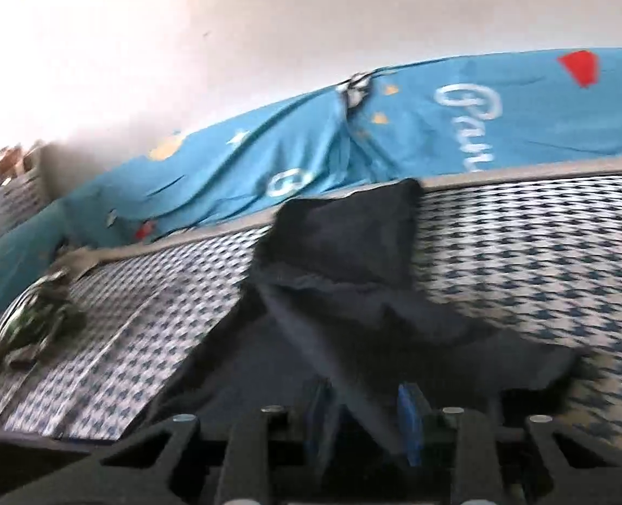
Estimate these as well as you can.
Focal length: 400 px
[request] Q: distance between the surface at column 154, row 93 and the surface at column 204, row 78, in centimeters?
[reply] roughly 12.2 centimeters
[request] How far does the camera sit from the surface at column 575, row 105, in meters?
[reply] roughly 0.432 meters
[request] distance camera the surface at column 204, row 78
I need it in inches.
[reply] roughly 27.1 inches
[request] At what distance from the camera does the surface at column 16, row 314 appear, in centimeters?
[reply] roughly 45.1 centimeters
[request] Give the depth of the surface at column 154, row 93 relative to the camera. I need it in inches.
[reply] roughly 28.7 inches
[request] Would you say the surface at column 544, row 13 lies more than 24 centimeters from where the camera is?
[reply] yes
